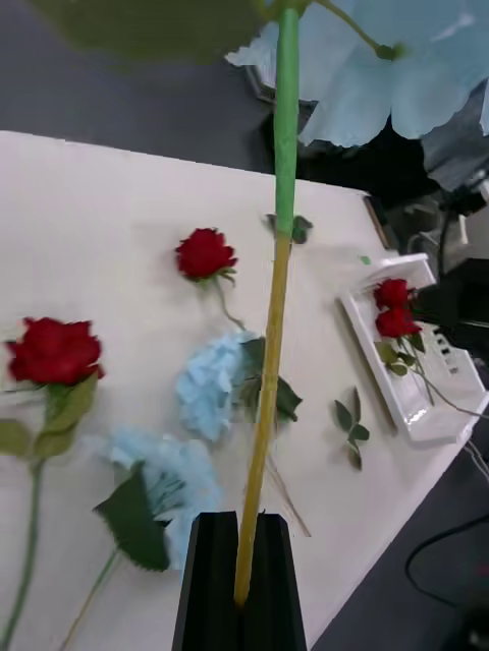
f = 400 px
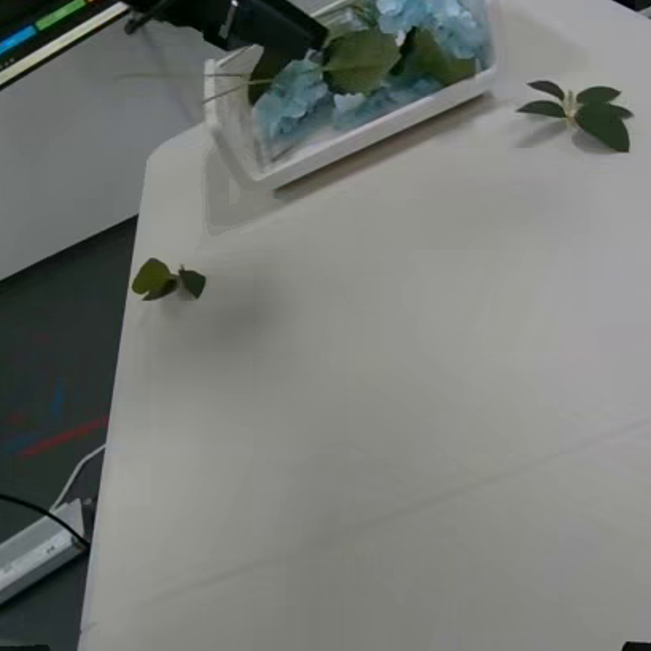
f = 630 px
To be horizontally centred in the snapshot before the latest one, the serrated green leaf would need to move right.
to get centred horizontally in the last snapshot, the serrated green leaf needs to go left.
